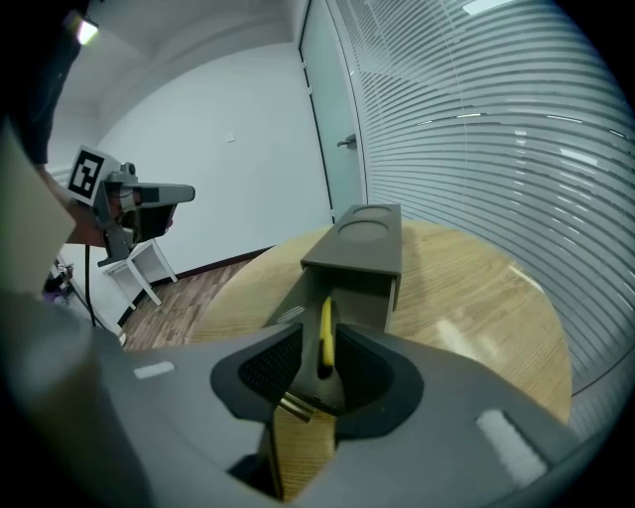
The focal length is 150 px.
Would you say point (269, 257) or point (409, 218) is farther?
point (409, 218)

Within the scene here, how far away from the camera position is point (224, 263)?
1873 millimetres

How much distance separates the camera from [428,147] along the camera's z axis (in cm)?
34.8

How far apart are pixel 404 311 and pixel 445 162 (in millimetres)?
444

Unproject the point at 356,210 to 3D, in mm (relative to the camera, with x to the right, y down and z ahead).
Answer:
(82, -90, 317)

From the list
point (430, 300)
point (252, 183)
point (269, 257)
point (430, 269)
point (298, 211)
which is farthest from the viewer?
point (298, 211)

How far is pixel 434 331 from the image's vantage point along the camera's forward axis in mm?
126

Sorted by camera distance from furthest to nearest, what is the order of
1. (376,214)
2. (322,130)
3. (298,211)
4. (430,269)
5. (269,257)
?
1. (298,211)
2. (322,130)
3. (269,257)
4. (376,214)
5. (430,269)

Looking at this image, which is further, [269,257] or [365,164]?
[365,164]

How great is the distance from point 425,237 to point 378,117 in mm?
575

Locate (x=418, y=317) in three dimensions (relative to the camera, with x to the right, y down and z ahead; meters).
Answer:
(0.114, 0.075, 0.147)

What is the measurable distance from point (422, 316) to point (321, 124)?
5.352 ft

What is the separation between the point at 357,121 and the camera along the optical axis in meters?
0.61

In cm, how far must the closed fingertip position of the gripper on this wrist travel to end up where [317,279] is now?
8.7

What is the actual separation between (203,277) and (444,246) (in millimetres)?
2371

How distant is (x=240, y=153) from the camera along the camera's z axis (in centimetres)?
130.0

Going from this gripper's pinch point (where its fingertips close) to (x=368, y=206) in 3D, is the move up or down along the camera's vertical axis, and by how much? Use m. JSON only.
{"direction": "up", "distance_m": 0.156}

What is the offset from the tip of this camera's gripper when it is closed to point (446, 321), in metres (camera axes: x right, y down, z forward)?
(0.151, 0.026, 0.023)

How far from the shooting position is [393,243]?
17.4 centimetres

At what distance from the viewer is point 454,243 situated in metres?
0.25

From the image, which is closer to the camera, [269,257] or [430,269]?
[430,269]

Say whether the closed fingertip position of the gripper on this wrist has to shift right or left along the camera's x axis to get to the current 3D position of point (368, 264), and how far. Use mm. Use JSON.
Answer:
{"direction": "right", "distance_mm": 58}

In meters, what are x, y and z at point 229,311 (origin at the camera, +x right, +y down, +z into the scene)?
(-0.139, 0.092, 0.205)

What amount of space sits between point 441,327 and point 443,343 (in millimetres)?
20

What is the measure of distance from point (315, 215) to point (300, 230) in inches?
10.55

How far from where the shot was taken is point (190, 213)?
1458 millimetres

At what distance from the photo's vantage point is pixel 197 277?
5.769ft
